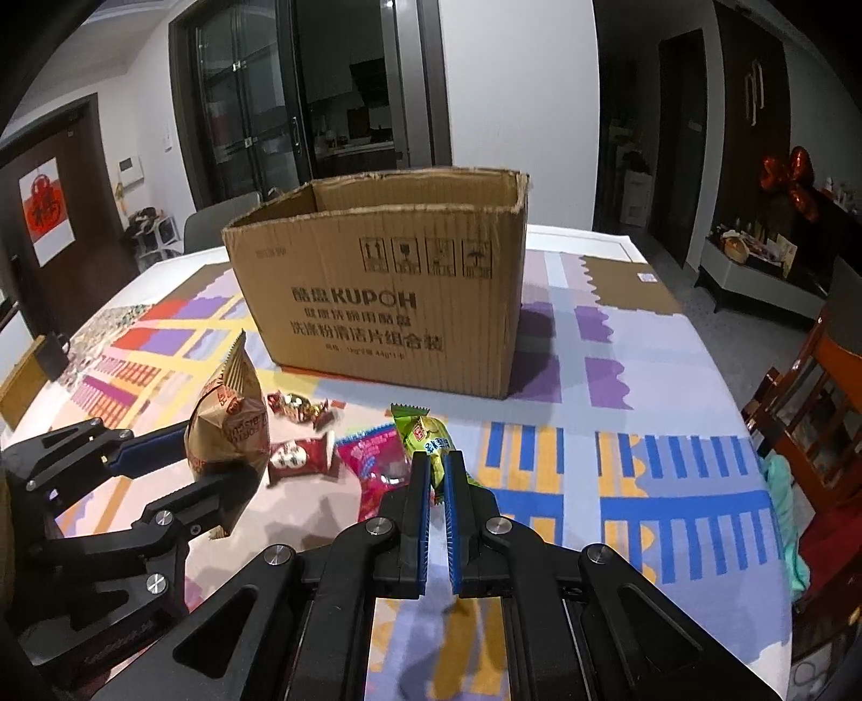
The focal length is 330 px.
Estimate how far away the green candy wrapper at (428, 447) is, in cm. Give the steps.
Real size ~ 1.9 cm
Edges: (407, 457), (451, 438)
Size in the image = sqrt((451 - 407)**2 + (457 - 438)**2) = 48 px
Distance = focal length * real size / size in the image = 330 * 1.9 / 48 = 13.1 cm
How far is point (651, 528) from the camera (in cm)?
16.3
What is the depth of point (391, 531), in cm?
7.4
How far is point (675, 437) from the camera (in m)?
0.210
